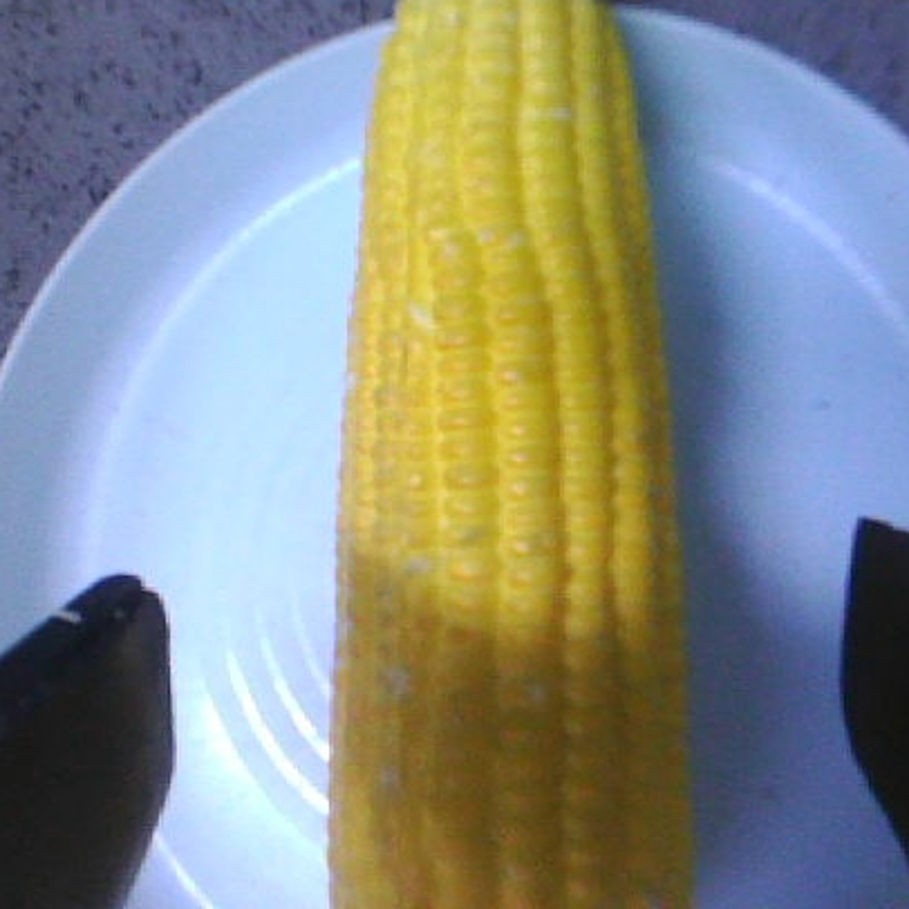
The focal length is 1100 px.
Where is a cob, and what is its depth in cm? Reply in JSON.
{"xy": [511, 708], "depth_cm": 13.1}
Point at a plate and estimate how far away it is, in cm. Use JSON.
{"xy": [869, 366], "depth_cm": 17.5}
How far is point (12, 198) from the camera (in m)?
0.23
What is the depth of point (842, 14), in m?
0.19
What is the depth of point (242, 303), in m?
0.20
